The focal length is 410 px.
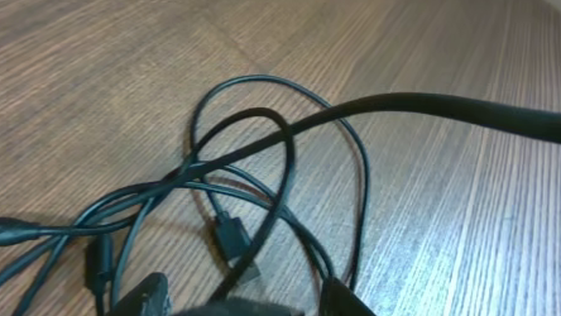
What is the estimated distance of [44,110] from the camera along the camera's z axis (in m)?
0.183

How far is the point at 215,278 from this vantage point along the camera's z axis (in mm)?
186

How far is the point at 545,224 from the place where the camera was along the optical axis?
1.080 feet

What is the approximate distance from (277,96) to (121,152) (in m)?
0.106

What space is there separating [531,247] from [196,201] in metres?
0.250

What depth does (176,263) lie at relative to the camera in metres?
0.180

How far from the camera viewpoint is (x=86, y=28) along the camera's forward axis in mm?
214

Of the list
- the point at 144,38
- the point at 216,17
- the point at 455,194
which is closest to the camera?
the point at 144,38

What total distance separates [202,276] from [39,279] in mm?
66

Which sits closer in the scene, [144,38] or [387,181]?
[144,38]

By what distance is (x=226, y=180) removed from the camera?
213 millimetres

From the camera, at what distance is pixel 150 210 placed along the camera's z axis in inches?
7.24

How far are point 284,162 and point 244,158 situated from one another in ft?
0.082

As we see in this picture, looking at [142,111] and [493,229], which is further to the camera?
[493,229]

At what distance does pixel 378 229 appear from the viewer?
24.6 centimetres

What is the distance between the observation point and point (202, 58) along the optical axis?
0.800ft

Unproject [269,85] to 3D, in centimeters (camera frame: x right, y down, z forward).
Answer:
(-0.7, -4.6, 26.0)

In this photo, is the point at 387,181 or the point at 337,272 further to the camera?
the point at 387,181

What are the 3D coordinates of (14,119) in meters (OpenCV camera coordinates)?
(-0.119, -0.017, 0.174)

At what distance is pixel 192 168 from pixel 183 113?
0.118 feet

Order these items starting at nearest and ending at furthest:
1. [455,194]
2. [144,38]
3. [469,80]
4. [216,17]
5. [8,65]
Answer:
[8,65]
[144,38]
[216,17]
[455,194]
[469,80]

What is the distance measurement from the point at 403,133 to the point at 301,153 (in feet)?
0.311

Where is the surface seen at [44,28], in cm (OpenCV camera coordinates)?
(-12.2, -6.7, 20.2)
